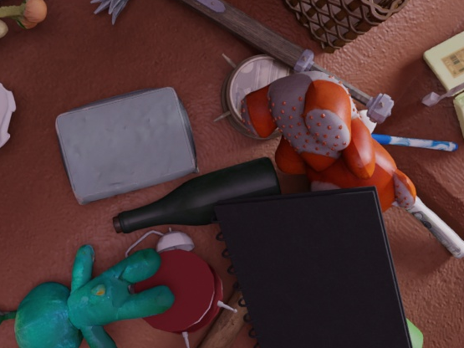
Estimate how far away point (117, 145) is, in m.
0.77
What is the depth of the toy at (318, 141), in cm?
75.8
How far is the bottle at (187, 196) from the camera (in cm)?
80.8
